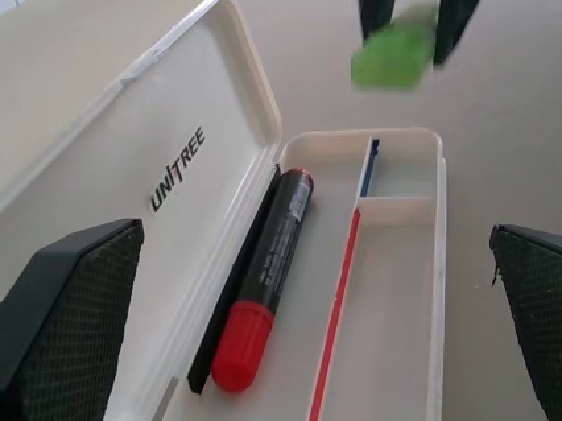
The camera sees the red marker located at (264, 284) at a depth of 208 mm.
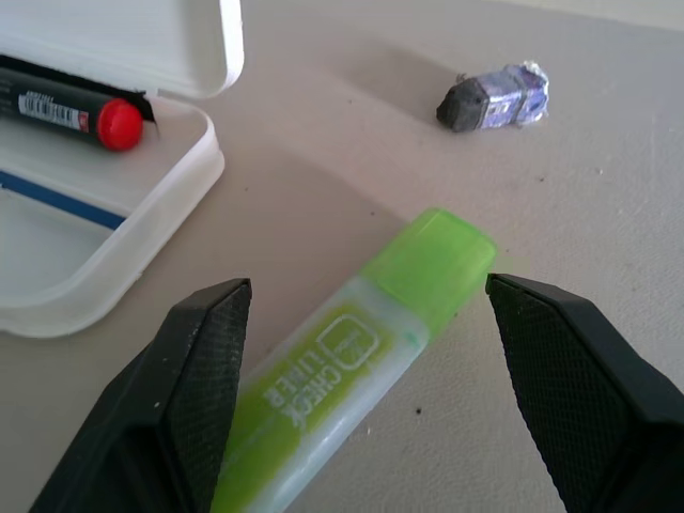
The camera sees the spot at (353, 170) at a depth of 162 mm.
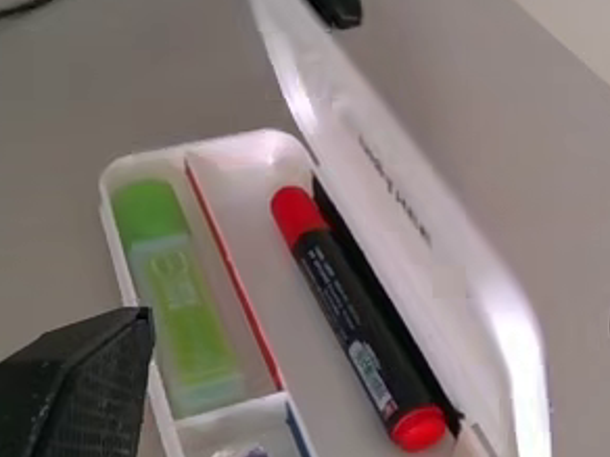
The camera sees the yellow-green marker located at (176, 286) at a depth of 295 mm.
